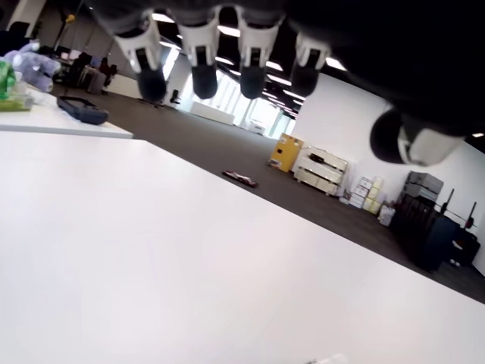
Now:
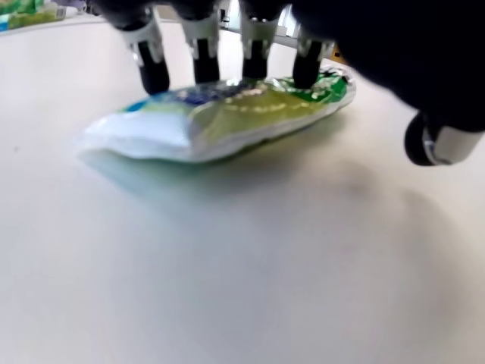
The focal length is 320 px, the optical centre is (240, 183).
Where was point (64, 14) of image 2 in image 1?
[31, 105]
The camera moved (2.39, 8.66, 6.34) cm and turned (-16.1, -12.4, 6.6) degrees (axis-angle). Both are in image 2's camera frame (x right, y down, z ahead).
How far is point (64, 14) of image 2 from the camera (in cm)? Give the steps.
Same point in image 1: (31, 105)
Lens distortion: too large to triangulate
Estimated depth ≈ 53.6 cm
